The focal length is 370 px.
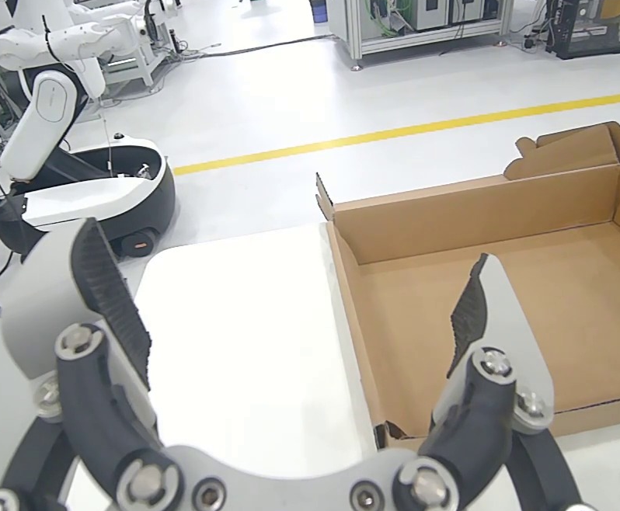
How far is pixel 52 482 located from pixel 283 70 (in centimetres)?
336.2

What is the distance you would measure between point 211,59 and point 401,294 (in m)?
3.867

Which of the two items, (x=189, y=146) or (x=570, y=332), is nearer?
(x=570, y=332)

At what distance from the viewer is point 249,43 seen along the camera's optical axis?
12.309 feet

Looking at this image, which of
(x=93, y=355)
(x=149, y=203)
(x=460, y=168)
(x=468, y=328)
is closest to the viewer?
(x=93, y=355)

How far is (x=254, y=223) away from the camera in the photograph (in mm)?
1676

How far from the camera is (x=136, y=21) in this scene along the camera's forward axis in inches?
39.04

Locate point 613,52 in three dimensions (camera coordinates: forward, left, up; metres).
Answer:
(2.444, -2.066, 1.376)

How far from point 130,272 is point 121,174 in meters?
0.461

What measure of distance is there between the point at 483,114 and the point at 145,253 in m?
1.922

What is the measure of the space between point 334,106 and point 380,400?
2415 millimetres

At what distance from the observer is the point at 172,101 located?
2.910 m

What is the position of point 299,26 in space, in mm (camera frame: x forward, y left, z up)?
(3934, 109, 2514)

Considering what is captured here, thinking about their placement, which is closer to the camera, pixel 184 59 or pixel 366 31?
pixel 366 31

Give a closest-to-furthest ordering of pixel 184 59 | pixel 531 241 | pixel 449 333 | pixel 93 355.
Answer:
pixel 93 355, pixel 449 333, pixel 531 241, pixel 184 59

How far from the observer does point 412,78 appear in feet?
8.285

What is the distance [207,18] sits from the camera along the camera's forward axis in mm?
4556

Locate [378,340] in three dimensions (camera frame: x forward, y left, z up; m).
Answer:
(0.334, -0.060, -0.075)

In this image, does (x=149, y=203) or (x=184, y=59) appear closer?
(x=149, y=203)

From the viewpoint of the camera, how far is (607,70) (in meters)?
2.277

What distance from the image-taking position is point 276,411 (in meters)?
0.325

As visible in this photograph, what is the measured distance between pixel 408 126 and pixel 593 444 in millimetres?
2048

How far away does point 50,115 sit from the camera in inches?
48.20
